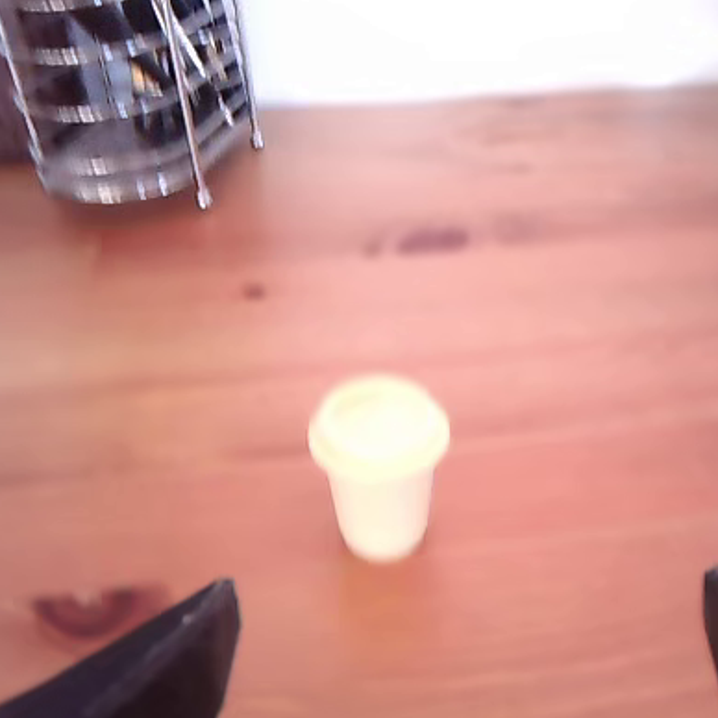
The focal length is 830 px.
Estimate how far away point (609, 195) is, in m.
0.450
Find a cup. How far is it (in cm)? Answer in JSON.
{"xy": [376, 430], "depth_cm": 21.7}
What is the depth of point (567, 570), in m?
0.236
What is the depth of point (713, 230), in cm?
41.3
